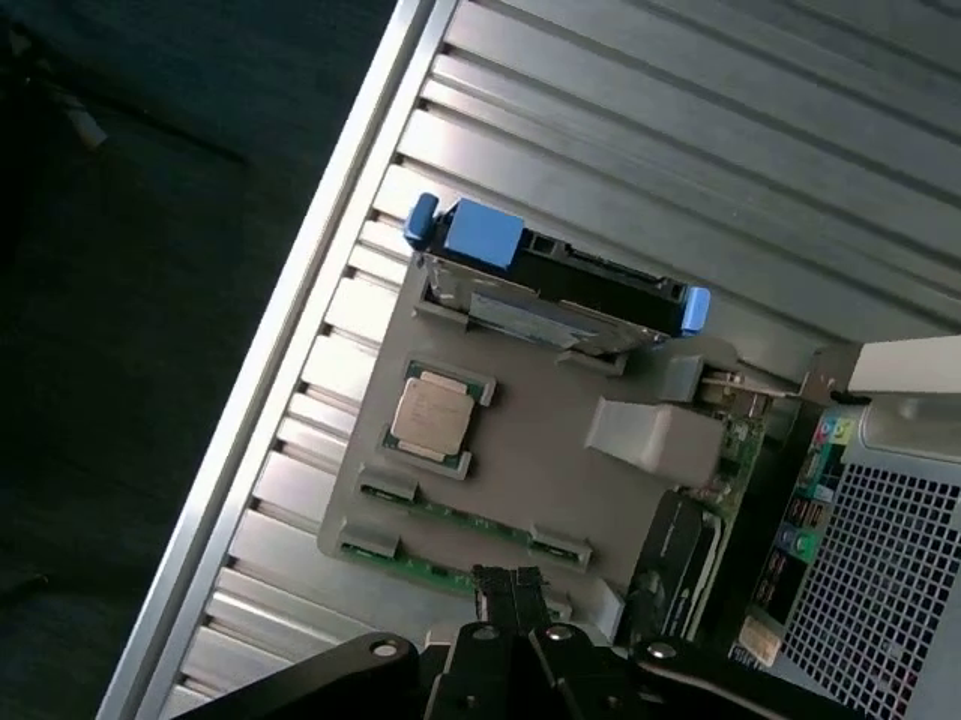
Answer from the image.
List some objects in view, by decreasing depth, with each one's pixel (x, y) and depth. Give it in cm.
green circuit board: [466, 521], 35.5 cm
green circuit board: [449, 579], 35.3 cm
green circuit board: [744, 438], 30.6 cm

